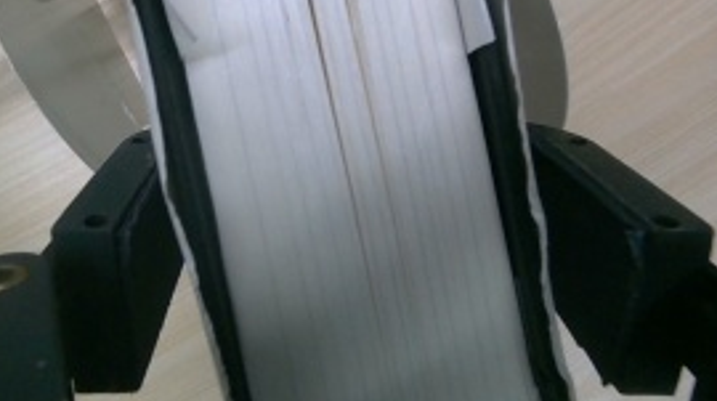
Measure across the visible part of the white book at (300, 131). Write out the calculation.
Actual size ≈ 4.0 cm
Opposite edges: (202, 153), (475, 93)
Apparent size = √((475 − 202)² + (153 − 93)²) = 280 px
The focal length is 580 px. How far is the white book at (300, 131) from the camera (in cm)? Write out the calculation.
Depth = focal length × actual size ÷ apparent size = 580 × 4.0 ÷ 280 = 8.3 cm
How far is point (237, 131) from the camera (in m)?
0.08
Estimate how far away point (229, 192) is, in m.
0.08
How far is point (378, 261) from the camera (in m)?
0.08
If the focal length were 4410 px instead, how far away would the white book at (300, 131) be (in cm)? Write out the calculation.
Depth = focal length × actual size ÷ apparent size = 4410 × 4.0 ÷ 280 = 63.0 cm
